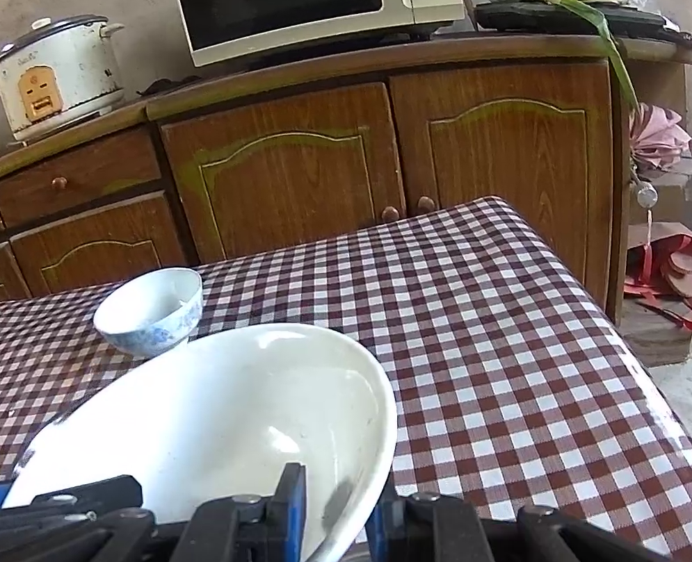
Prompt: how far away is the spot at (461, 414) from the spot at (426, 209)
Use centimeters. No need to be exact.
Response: 50 centimeters

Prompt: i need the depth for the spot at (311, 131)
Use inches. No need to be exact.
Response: 32 inches

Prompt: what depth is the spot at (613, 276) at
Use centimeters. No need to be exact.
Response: 92 centimeters

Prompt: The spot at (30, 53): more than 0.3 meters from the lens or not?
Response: yes

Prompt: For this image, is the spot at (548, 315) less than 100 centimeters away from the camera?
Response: yes

